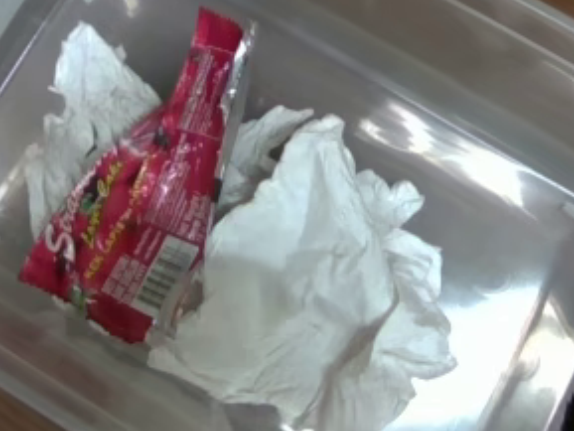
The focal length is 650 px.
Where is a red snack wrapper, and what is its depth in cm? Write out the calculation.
Position in the image: (116, 257)
Endpoints: (84, 313), (246, 42)
Apparent span = sqrt((246 - 84)**2 + (313 - 42)**2) = 316 px
True span ~ 12.7 cm
Depth = focal length * true span / apparent span = 650 * 12.7 / 316 = 26.1 cm
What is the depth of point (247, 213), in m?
0.26
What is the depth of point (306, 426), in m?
0.27
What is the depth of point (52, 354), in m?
0.29
